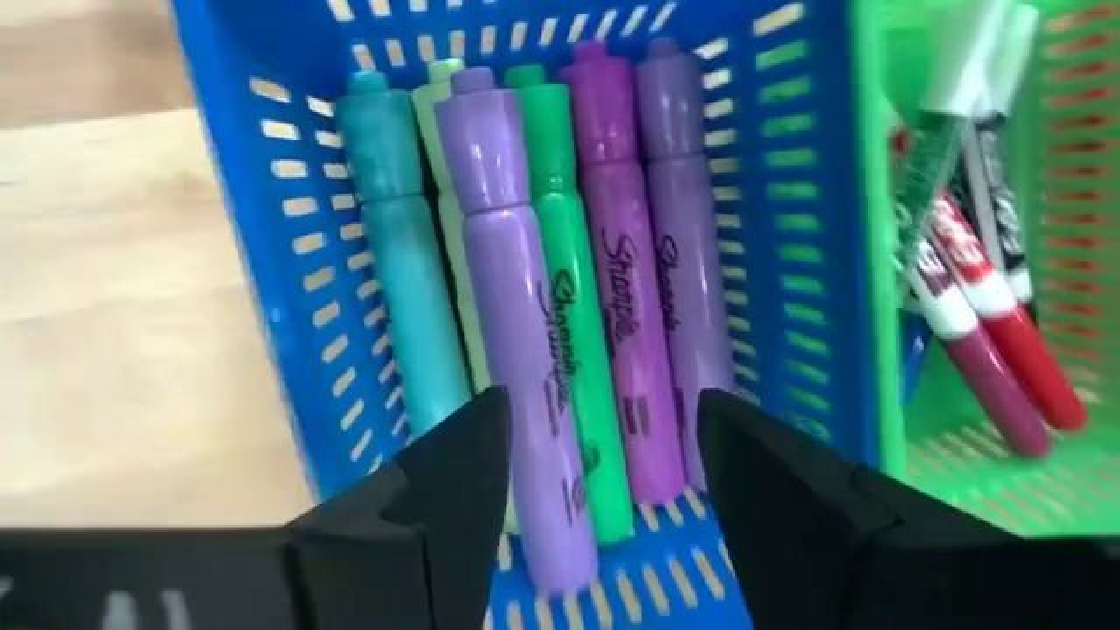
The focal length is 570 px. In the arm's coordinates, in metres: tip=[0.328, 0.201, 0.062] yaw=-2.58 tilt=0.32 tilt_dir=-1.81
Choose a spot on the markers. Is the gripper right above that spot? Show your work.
Markers: at (578, 315)
Spot straight below the gripper: (574, 379)
Error right in the image ≈ 0.001 m
Error up in the image ≈ 0.016 m
Image right, in the arm's axes = (cos(yaw), sin(yaw)) = (cos(-2.58), sin(-2.58)) = (-0.846, -0.533)
Image up, in the arm's axes = (-sin(yaw), cos(yaw)) = (0.533, -0.846)
Move = error right × image right + error up × image up = 0.001 × (-0.846, -0.533) + 0.016 × (0.533, -0.846) = (0.008, -0.014) m
Goal = tip + move = (0.328, 0.201) + (0.008, -0.014) = (0.336, 0.187) m
Length of the move = √(0.008² + (-0.014)²) = 0.016 m
Lined up (within 0.02 m)? 0.016 < 0.02, so yes
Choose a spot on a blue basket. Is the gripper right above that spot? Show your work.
Blue basket: at (263, 300)
Spot straight below the gripper: (574, 379)
Error right in the image ≈ -0.061 m
Error up in the image ≈ 0.024 m
Image right, in the arm's axes = (cos(yaw), sin(yaw)) = (cos(-2.58), sin(-2.58)) = (-0.846, -0.533)
Image up, in the arm's axes = (-sin(yaw), cos(yaw)) = (0.533, -0.846)
Move = error right × image right + error up × image up = -0.061 × (-0.846, -0.533) + 0.024 × (0.533, -0.846) = (0.064, 0.012) m
Goal = tip + move = (0.328, 0.201) + (0.064, 0.012) = (0.392, 0.213) m
Length of the move = √(0.064² + 0.012²) = 0.065 m
Lined up (within 0.02 m)? 0.065 ≥ 0.02, so no
